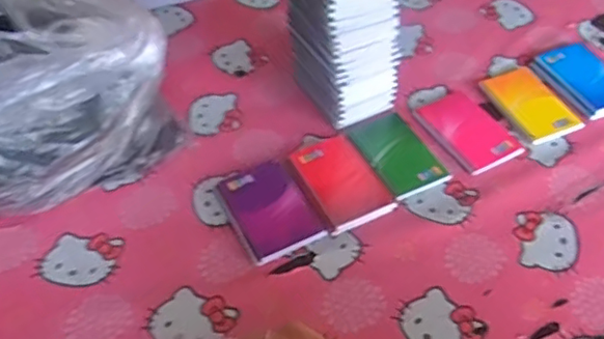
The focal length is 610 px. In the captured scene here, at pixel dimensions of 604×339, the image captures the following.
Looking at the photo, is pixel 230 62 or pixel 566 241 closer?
pixel 566 241

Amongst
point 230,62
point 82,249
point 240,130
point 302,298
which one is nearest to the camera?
point 302,298

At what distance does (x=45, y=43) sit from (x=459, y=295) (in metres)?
0.495

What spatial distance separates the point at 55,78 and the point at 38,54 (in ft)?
0.180

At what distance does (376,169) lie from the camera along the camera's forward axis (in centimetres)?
76.9

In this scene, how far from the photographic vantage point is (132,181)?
79.2 cm

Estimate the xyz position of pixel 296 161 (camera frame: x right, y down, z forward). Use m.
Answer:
(-0.007, -0.010, 0.776)

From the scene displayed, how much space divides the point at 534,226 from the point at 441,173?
0.129 m

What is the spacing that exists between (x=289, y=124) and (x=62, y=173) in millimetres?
289

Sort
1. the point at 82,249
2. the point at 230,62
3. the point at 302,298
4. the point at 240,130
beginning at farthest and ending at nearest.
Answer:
the point at 230,62
the point at 240,130
the point at 82,249
the point at 302,298

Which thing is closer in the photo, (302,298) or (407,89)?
(302,298)

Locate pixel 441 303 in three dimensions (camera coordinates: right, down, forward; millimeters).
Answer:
(149, 143, 645)

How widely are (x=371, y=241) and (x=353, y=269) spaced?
0.042 m

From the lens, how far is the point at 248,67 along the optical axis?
92.6 centimetres

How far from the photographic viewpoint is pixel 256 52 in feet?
3.116

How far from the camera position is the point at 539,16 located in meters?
0.983

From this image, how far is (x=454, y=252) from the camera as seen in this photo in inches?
26.83

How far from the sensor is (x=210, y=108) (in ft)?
2.867

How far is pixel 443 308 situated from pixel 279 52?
0.480 metres

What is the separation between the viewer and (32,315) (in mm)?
669

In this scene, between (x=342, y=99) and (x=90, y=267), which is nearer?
(x=90, y=267)

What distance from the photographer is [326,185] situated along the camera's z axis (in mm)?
757

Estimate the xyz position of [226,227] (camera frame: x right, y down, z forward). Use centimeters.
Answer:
(-8.8, 6.9, 72.8)
